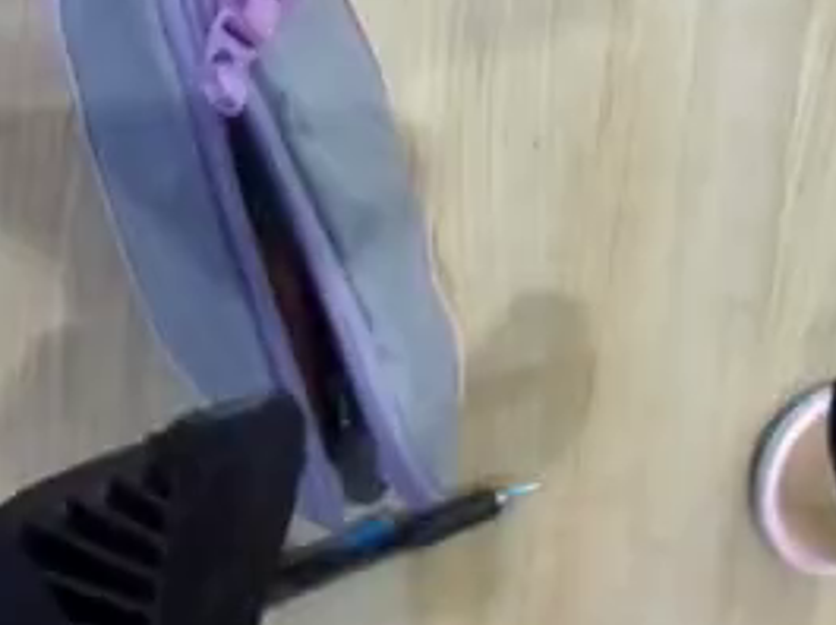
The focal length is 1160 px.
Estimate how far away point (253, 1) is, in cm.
25.9
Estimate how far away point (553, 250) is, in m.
0.409
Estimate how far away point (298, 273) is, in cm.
27.8
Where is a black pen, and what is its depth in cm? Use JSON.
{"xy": [389, 535], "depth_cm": 40.1}
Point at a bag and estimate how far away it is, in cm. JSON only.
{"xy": [247, 153], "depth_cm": 26.8}
